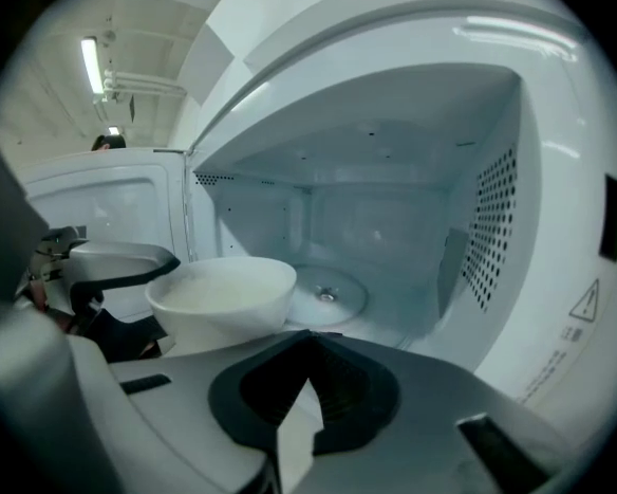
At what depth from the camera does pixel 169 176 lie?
16.2cm

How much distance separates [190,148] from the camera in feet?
0.548

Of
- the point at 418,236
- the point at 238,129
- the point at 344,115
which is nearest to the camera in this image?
the point at 344,115

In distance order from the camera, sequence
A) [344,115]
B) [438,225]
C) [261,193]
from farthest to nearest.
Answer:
1. [261,193]
2. [438,225]
3. [344,115]

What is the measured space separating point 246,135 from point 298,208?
271mm

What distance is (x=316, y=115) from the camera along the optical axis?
70 mm

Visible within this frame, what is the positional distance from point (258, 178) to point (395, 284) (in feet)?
1.000

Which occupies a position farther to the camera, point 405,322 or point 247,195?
point 247,195

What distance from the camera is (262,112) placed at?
0.072m

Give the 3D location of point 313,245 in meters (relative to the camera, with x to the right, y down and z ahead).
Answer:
(0.012, -0.003, 0.400)

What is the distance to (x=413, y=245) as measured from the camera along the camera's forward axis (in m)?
0.251

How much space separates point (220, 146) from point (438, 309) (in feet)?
0.778

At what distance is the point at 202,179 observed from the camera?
191 millimetres

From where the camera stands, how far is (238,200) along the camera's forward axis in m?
0.251

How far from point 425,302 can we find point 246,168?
0.332 m

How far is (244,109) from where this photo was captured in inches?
3.23

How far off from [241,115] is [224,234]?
7.89 inches

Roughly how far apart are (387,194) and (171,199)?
347mm

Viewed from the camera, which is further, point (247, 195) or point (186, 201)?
point (247, 195)

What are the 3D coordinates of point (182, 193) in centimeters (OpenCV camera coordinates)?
(-17.3, -7.5, 18.0)

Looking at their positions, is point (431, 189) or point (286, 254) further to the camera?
point (286, 254)

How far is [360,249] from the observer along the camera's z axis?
0.324 m

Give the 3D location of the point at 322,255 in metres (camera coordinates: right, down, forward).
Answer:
(0.034, 0.020, 0.377)
